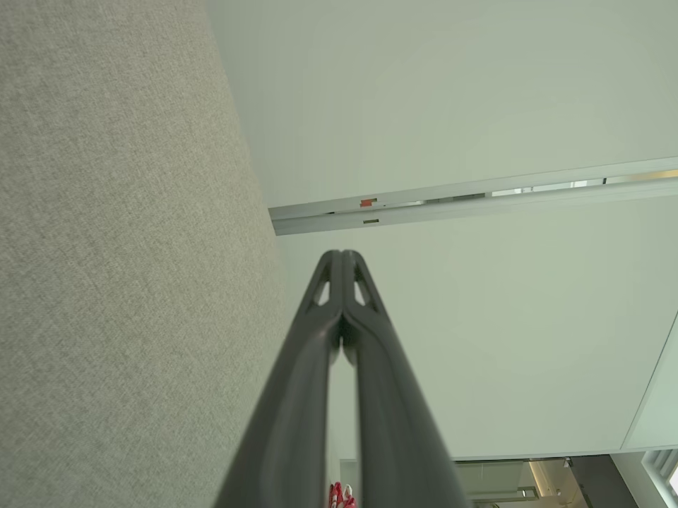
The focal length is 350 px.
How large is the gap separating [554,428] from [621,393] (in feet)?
0.74

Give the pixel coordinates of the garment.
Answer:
[340,494]

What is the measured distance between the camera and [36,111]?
0.475ft

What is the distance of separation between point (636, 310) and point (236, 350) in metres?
0.99

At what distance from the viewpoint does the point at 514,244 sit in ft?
2.57

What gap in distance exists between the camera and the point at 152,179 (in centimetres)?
21.7

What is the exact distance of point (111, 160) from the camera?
18.5cm

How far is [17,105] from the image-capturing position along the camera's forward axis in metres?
0.14

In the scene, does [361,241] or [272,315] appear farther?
[361,241]

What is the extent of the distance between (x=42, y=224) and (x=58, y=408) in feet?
0.27

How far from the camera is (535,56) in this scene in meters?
0.59

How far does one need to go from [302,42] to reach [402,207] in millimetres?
378

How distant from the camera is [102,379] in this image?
17.1 centimetres

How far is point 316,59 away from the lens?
0.62m

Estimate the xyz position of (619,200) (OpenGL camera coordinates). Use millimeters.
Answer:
(586, 112, -714)

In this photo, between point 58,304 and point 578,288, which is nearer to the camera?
point 58,304

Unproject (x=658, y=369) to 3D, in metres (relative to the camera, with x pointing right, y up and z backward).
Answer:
(0.881, -0.319, -0.942)

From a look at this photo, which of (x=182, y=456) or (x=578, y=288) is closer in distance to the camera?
(x=182, y=456)
